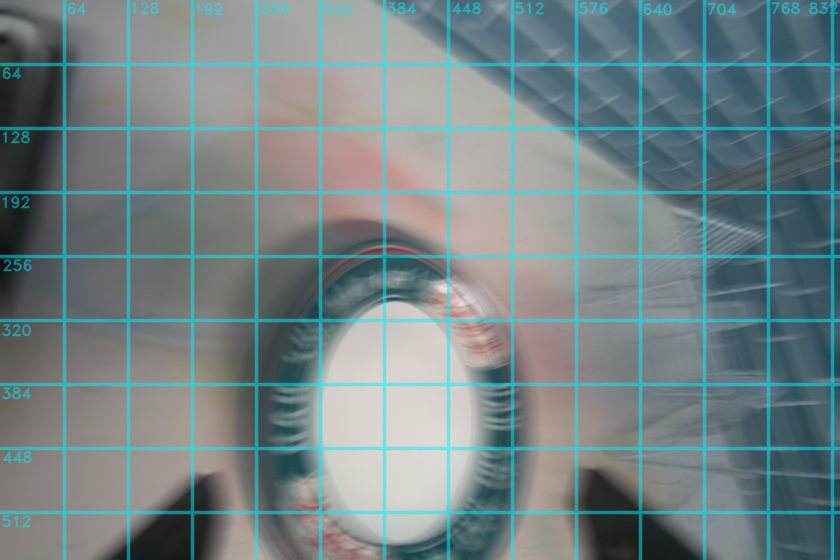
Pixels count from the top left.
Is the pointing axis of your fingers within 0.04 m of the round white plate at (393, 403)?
No.
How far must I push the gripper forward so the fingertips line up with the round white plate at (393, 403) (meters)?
About 0.119 m.
